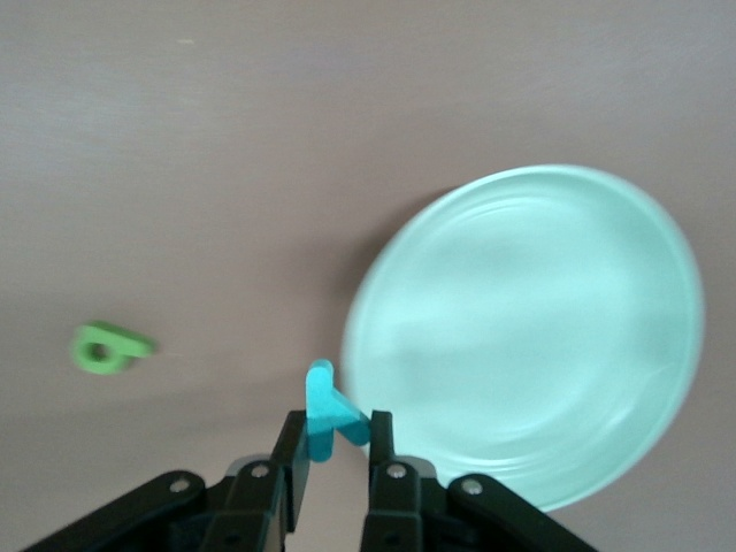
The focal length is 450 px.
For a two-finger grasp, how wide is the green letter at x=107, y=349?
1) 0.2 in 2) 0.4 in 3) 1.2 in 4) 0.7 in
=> 3
